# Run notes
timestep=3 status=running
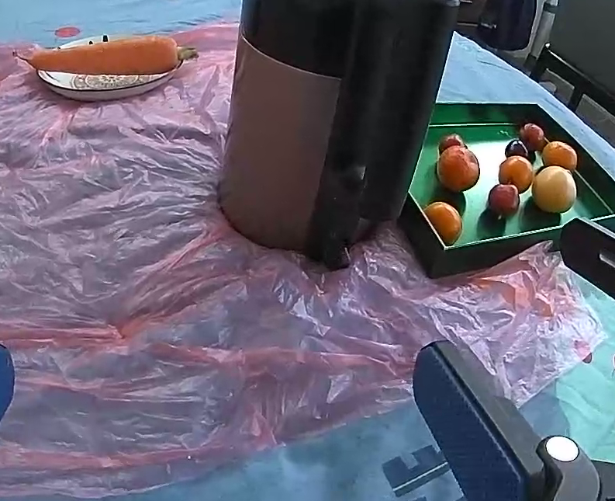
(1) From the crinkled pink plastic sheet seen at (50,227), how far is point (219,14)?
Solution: 55.5 cm.
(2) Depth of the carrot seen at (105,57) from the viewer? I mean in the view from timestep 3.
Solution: 49.8 cm.
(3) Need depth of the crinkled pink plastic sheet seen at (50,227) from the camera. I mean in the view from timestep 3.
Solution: 34.1 cm.
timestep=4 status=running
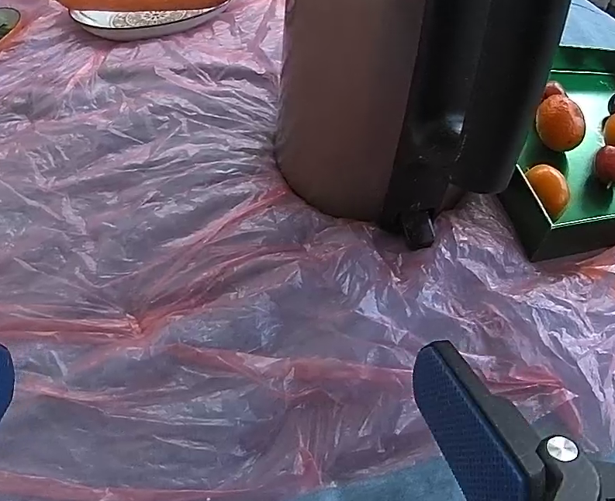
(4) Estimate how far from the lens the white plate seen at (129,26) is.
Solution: 40.2 cm.
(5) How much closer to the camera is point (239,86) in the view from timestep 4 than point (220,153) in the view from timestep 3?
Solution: 8.6 cm.
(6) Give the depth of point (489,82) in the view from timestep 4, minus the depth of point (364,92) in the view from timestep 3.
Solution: -11.0 cm.
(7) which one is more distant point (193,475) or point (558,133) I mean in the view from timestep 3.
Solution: Point (558,133).
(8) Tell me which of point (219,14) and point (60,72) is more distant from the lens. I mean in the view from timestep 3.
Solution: Point (219,14).
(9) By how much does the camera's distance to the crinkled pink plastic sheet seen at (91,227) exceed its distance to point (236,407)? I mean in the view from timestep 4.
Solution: 5.8 cm.
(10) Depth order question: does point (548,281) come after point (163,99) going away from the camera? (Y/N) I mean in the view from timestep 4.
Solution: N.
